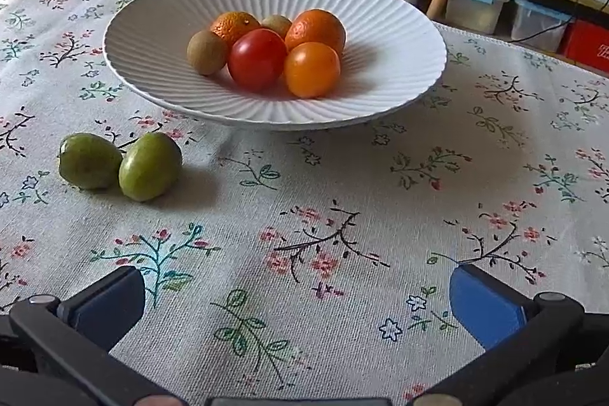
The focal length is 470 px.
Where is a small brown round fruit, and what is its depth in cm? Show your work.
Location: (206, 52)
Edge pixels: (195, 70), (218, 36)
Span in the image = sqrt((218 - 195)^2 + (70 - 36)^2) = 41 px
Actual span: about 2.4 cm
Depth = focal length * actual span / span in the image = 470 * 2.4 / 41 = 27.5 cm
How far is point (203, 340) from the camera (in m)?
0.164
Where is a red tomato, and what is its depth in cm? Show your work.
Location: (256, 60)
Edge pixels: (248, 90), (265, 28)
Span in the image = sqrt((265 - 248)^2 + (90 - 28)^2) = 64 px
Actual span: about 3.8 cm
Depth = focal length * actual span / span in the image = 470 * 3.8 / 64 = 27.9 cm
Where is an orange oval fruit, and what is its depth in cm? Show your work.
Location: (316, 26)
Edge pixels: (290, 28), (345, 32)
Span in the image = sqrt((345 - 290)^2 + (32 - 28)^2) = 55 px
Actual span: about 3.4 cm
Depth = focal length * actual span / span in the image = 470 * 3.4 / 55 = 29.1 cm
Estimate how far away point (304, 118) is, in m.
0.225
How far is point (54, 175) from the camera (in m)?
0.225
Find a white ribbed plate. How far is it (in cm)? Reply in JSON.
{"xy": [394, 55], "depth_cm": 29.0}
